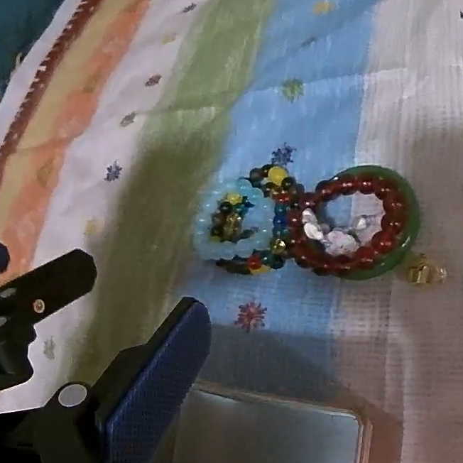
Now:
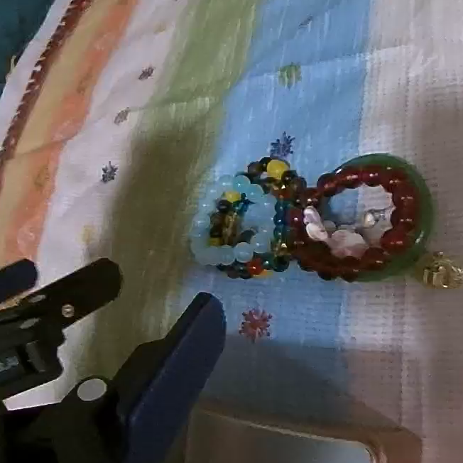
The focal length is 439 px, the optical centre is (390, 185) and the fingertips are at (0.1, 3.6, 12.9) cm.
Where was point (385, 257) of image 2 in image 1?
[375, 256]
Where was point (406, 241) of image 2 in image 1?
[394, 243]
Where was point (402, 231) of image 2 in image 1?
[391, 233]
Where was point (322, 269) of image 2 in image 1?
[317, 265]
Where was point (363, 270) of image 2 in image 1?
[354, 267]
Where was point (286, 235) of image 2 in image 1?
[284, 234]
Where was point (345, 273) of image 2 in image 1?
[337, 269]
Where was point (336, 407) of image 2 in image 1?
[324, 392]
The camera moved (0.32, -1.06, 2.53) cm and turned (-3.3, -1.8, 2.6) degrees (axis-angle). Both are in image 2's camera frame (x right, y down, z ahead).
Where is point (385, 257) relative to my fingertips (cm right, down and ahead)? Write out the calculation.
In image 1: (375, 256)
Lens distortion: small
Without the rotation = (375, 256) rotated by (3.3, 1.8, -2.6) degrees = (391, 231)
Shift in y = 231 - 257 = -26 px
Pixels from centre = 231 - 185 = 46 px
Depth = (focal length × move down - pixels from centre × move ahead) / shift = (439 × (-1.06) - 46 × 2.53) / (-26) = (-465.34 - 116.38) / (-26) = -581.72 / (-26) = 22.4 cm
Right of the camera = (x - centre x) × depth / focal length = (385 - 390) × 22.4 / 439 = -0.3 cm
Down from the camera = (y - centre y) × depth / focal length = (257 - 185) × 22.4 / 439 = 3.7 cm
Offset = (right, down, depth) - fingertips = (-0.3, 3.7, 22.4) - (0.1, 3.6, 12.9) = (-0.4, 0.1, 9.5) cm
If I closed now, would that point be between the fingertips? no
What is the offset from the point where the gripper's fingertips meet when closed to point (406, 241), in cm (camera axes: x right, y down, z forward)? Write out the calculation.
In image 1: (394, 243)
Lens distortion: small
Without the rotation = (394, 243) rotated by (3.3, 1.8, -2.6) degrees = (410, 217)
Shift in y = 217 - 241 = -24 px
Pixels from centre = 217 - 185 = 32 px
Depth = (focal length × move down - pixels from centre × move ahead) / shift = (439 × (-1.06) - 32 × 2.53) / (-24) = (-465.34 - 80.96) / (-24) = -546.3 / (-24) = 22.8 cm
Right of the camera = (x - centre x) × depth / focal length = (406 - 390) × 22.8 / 439 = 0.8 cm
Down from the camera = (y - centre y) × depth / focal length = (241 - 185) × 22.8 / 439 = 2.9 cm
Offset = (right, down, depth) - fingertips = (0.8, 2.9, 22.8) - (0.1, 3.6, 12.9) = (0.7, -0.7, 9.9) cm
If I closed now, would that point be between the fingertips? no
